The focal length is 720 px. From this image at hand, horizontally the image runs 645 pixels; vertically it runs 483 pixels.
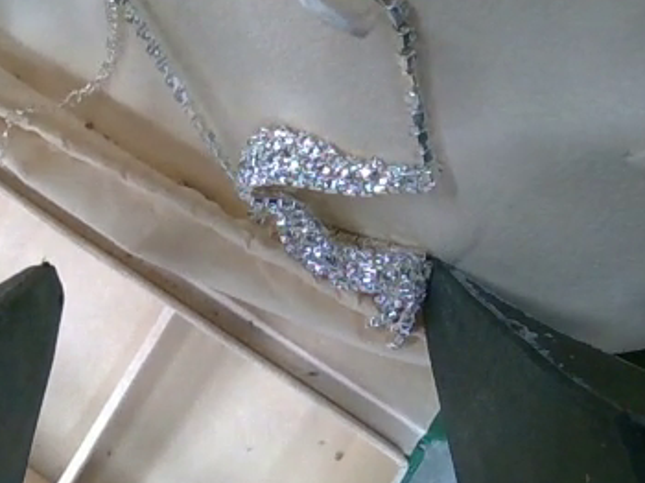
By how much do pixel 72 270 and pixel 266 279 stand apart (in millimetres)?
96

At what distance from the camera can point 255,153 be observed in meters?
0.132

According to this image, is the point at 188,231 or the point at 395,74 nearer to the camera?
the point at 395,74

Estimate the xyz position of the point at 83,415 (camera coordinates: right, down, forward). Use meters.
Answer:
(-0.078, 0.057, 0.234)

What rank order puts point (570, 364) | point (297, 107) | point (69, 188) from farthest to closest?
point (69, 188)
point (297, 107)
point (570, 364)

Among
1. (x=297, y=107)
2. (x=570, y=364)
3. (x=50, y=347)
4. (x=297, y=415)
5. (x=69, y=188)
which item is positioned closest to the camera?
(x=570, y=364)

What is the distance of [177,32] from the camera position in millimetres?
118

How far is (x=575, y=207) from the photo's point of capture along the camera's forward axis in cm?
10.4

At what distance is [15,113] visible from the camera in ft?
0.509

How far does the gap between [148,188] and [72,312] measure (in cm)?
9.2

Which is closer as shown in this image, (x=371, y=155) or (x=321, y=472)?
(x=371, y=155)

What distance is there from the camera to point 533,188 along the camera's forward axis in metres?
0.106

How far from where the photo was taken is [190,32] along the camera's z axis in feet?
0.381

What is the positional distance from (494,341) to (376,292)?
3.7 centimetres

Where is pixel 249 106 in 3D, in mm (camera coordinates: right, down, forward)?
(-13, -24, 126)

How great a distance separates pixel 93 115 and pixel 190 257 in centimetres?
3.9

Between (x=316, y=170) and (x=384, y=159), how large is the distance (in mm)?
14

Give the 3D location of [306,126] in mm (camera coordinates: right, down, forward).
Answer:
(-3, -20, 123)

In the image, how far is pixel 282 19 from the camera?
0.102 meters

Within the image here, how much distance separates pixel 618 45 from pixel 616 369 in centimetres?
4.2

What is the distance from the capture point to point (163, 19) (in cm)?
11.7

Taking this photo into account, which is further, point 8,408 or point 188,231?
point 188,231

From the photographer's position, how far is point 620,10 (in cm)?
7.6
